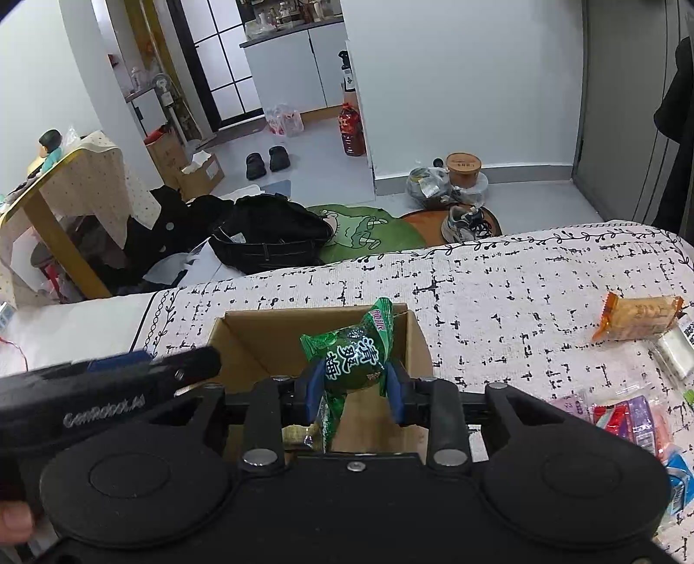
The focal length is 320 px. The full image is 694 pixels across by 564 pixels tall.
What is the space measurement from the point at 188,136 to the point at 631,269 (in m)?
3.239

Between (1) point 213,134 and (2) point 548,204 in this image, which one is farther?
(1) point 213,134

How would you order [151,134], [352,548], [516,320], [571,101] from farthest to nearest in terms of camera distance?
[151,134], [571,101], [516,320], [352,548]

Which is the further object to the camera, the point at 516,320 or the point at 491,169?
the point at 491,169

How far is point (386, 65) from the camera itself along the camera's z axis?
982mm

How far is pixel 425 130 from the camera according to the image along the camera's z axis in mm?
1158

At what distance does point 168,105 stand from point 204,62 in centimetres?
51.6

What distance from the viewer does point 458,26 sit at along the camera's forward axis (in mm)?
824

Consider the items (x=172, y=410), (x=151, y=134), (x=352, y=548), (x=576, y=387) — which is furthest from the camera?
(x=151, y=134)

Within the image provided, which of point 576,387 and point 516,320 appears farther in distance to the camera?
point 516,320

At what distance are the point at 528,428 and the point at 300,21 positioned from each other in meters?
2.567

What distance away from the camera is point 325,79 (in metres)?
1.968

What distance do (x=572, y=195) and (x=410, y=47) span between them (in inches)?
35.17

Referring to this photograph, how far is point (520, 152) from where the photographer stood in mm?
1165

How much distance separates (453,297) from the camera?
0.321 metres

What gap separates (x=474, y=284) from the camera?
1.066 feet

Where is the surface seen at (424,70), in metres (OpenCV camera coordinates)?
(0.248, -0.786, 0.979)

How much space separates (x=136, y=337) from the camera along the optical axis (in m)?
0.389

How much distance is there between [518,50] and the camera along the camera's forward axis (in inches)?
33.31

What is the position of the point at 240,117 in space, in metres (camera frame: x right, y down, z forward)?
(-1.087, -1.584, 2.624)

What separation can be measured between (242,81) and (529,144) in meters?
2.457

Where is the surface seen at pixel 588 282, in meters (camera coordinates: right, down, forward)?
(0.250, -0.004, 0.285)

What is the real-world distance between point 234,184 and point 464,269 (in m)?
1.706
